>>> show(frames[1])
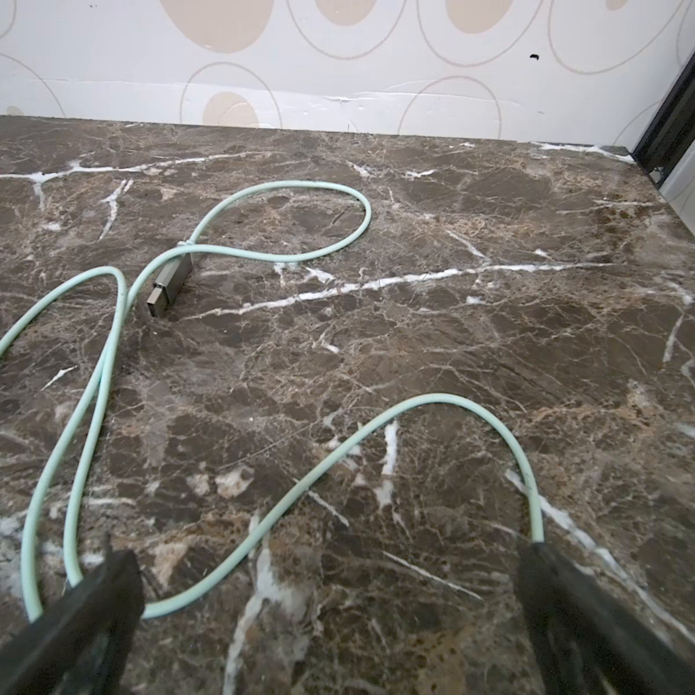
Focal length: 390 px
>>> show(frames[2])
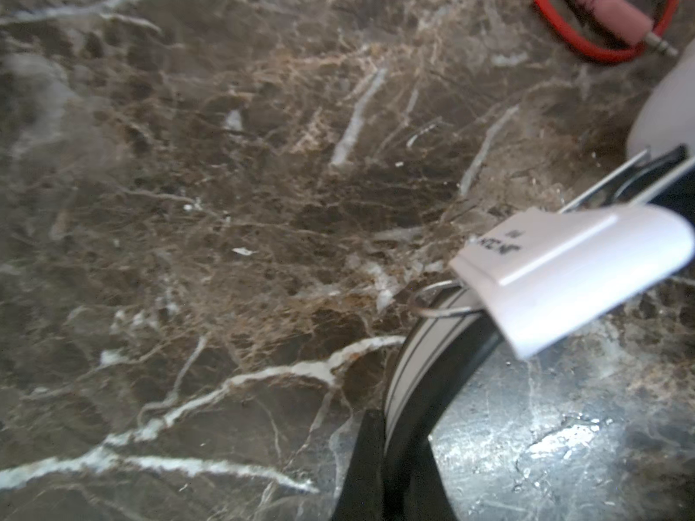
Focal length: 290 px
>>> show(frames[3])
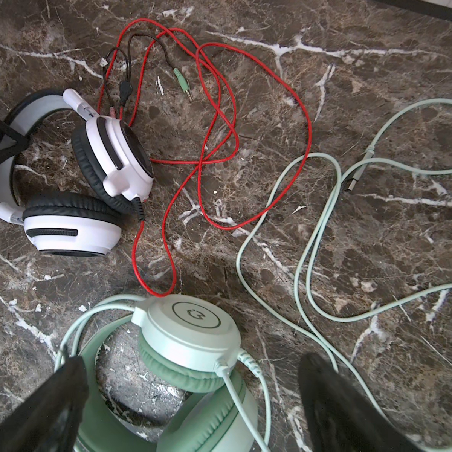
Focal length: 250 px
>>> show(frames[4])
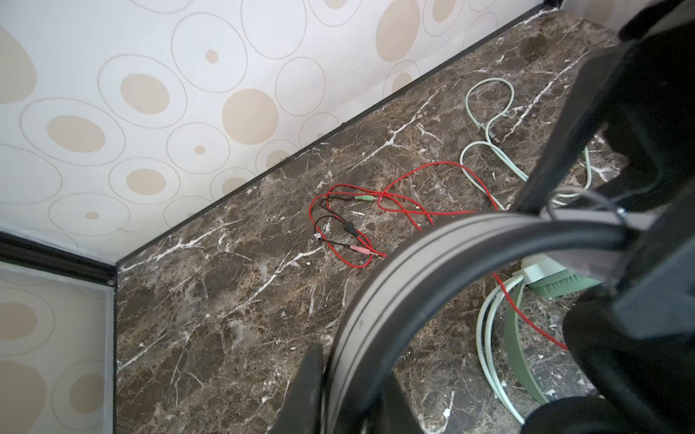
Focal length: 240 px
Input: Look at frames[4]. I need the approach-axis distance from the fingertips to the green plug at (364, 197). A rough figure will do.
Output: 34 centimeters
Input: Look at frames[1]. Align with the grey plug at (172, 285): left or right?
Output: left
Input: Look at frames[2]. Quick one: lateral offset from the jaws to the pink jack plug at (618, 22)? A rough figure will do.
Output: right by 9 centimeters
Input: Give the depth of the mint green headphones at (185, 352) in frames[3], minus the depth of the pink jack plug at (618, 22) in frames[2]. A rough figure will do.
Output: 9 centimeters
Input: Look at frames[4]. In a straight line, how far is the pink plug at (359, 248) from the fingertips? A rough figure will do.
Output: 31 centimeters
